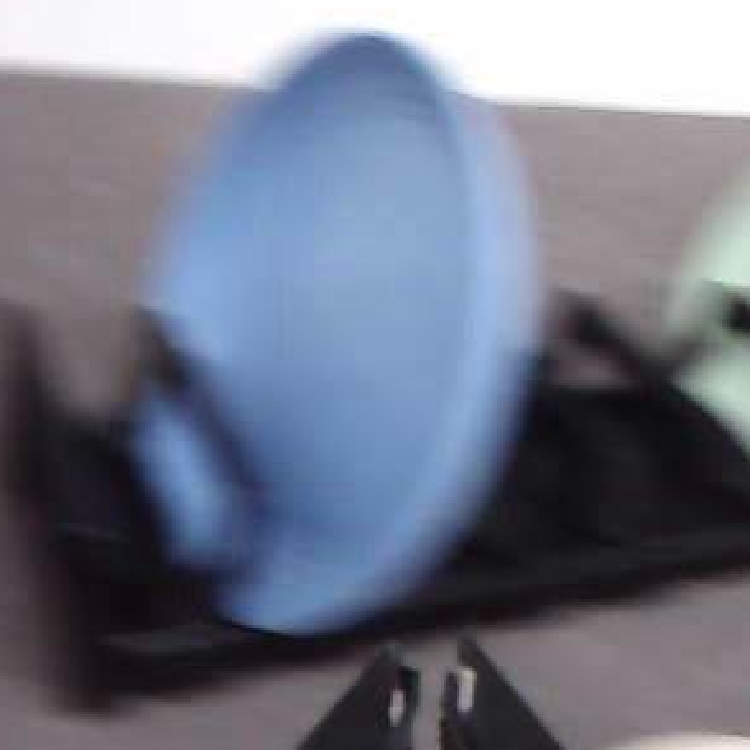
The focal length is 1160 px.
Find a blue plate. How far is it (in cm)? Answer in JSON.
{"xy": [340, 286], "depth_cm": 41.9}
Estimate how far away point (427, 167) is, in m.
0.382
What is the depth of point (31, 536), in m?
0.420
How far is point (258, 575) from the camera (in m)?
0.380
